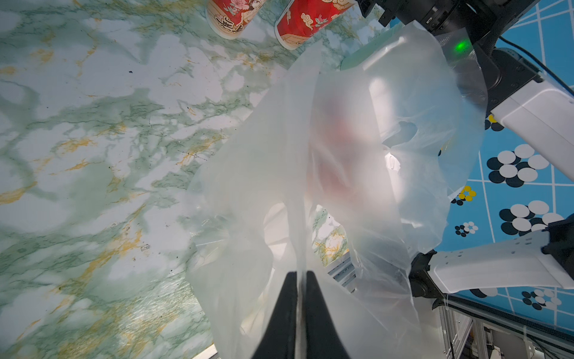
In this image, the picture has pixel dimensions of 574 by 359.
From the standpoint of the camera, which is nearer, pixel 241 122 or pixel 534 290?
pixel 241 122

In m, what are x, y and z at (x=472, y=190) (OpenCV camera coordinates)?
(0.553, 0.065, 0.630)

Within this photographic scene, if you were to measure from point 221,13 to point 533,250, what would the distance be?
55.1cm

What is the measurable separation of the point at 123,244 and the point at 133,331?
100mm

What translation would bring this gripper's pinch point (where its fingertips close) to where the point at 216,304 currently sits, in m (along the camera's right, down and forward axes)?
(-0.109, 0.124, 0.181)

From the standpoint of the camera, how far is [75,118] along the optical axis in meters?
0.226

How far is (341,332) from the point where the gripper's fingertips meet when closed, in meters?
0.056

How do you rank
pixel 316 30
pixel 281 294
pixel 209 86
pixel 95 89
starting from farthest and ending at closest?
pixel 316 30
pixel 209 86
pixel 95 89
pixel 281 294

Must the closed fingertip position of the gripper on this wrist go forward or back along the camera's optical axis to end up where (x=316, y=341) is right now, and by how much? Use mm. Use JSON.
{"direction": "back", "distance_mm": 36}

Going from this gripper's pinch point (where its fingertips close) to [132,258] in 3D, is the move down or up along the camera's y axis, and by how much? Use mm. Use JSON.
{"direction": "down", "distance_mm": 53}

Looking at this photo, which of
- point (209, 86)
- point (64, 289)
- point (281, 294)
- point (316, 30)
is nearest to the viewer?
point (281, 294)

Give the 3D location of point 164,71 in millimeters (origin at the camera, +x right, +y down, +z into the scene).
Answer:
(-185, -128, 281)

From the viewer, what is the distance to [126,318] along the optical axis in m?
0.240

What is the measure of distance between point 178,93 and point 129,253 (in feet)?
0.679

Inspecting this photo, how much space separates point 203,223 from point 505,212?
794 mm

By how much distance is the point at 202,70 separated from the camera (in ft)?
1.021

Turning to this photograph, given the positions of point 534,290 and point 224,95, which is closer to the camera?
point 224,95

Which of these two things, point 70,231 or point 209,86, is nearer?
point 70,231

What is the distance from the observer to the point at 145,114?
0.265 metres

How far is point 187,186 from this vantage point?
0.945 ft

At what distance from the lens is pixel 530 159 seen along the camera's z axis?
1.719ft

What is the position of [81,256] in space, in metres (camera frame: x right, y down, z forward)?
(-0.238, 0.091, 0.222)

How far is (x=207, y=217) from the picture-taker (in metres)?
0.300

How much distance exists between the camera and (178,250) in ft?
0.908

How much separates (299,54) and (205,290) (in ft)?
1.440

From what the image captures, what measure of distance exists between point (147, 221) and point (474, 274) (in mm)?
516

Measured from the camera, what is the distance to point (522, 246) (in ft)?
1.013
